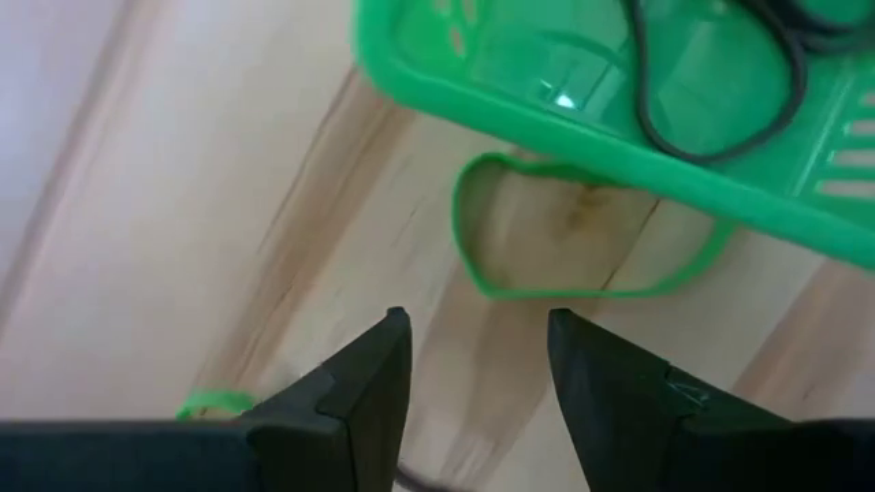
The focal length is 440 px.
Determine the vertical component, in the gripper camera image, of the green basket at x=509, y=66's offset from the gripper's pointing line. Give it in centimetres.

Up: 6.1 cm.

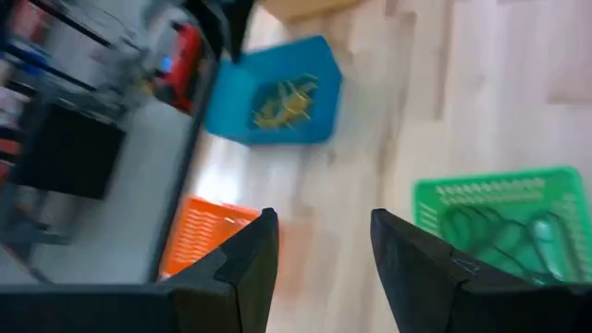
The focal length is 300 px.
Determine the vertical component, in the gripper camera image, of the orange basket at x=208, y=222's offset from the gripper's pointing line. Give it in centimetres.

Down: 17.2 cm.

